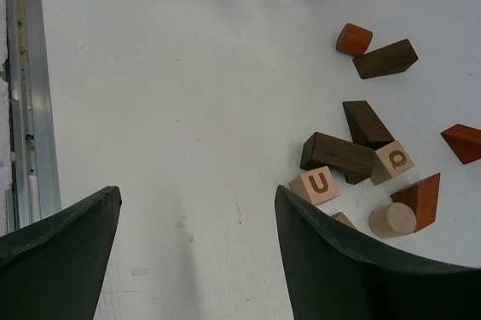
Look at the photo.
If pixel rows were numbered from the bottom of the photo upward, which of the dark brown block at (391,60) or the tan cylinder at (391,221) would sit on a lower-numbered row?
the tan cylinder
If the image is cropped to the columns between its left edge and the dark brown block at (391,60)'s center, is the tan block at (315,185)'s center inside the crop?
yes
If the dark brown block at (391,60) stays put and the tan block at (315,185) is nudged so they separate, which way is the tan block at (315,185) nudged, right or left, as the camera sees it?
left
